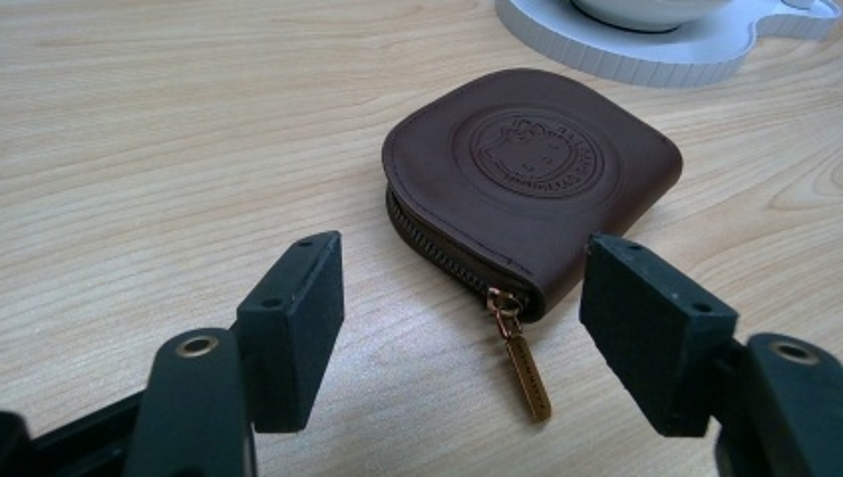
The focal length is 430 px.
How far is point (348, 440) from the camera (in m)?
0.118
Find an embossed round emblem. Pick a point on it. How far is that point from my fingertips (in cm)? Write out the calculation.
Where the fingertips would meet: pixel (458, 267), depth ~ 11.4 cm
Embossed round emblem: pixel (537, 154), depth ~ 15.9 cm
Forward = object depth - fingertip depth = 15.9 - 11.4 = 4.5 cm
Right of the fingertips ~ 3.3 cm
Down from the fingertips ~ -3.9 cm
Straight-line distance = sqrt(forward**2 + right**2 + down**2) = sqrt(4.5**2 + 3.3**2 + (-3.9)**2) = 6.8 cm
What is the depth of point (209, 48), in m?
0.233
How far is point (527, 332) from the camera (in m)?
0.143
